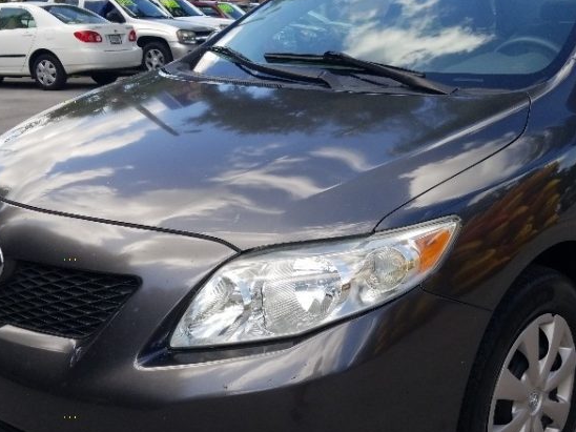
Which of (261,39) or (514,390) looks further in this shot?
(261,39)

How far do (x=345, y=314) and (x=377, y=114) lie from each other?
0.76m

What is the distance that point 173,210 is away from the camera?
6.53 feet

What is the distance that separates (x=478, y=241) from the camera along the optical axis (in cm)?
197

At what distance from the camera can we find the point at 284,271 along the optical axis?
1854 mm

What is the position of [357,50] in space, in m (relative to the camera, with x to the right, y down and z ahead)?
(0.24, -0.55, 2.94)

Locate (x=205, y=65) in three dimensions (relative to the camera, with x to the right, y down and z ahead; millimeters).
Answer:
(-296, -543, 3219)

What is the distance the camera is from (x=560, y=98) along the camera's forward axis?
241 centimetres

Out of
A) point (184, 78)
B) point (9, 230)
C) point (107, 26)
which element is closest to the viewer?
point (9, 230)

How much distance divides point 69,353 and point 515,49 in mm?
1627

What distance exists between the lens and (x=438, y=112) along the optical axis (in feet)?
7.68

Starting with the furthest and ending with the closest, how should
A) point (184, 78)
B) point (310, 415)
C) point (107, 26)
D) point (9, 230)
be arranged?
point (107, 26) → point (184, 78) → point (9, 230) → point (310, 415)

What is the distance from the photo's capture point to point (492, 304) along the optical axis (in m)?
2.01

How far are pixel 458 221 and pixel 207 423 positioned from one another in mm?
714

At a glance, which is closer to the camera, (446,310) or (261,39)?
(446,310)

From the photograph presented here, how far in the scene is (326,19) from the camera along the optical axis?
10.6 ft

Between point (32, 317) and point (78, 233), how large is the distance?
226 millimetres

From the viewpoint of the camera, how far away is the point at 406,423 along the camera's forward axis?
73.9 inches

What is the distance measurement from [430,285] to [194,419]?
0.58m

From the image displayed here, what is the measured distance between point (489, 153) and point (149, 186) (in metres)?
0.83

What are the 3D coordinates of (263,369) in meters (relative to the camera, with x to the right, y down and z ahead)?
(-0.05, 0.31, 1.77)

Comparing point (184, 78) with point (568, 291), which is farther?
point (184, 78)

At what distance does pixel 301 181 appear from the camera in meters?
2.04
